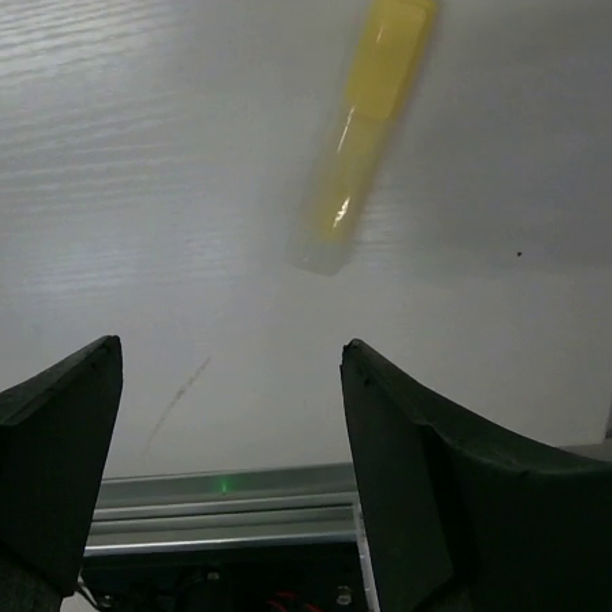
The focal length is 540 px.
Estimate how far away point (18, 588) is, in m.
0.085
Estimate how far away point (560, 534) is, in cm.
4.9
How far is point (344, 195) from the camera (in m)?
0.228
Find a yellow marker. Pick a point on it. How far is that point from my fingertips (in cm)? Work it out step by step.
Where the fingertips would meet: pixel (229, 349), depth ≈ 14.9 cm
Yellow marker: pixel (404, 11), depth ≈ 18.9 cm
Ahead = object depth − fingertip depth = 18.9 − 14.9 = 4.0 cm
Right of the fingertips ≈ 6.1 cm
Down from the fingertips ≈ -11.5 cm
Straight-line distance = √(ahead² + right² + down²) = √(4.0² + 6.1² + (-11.5)²) = 13.6 cm
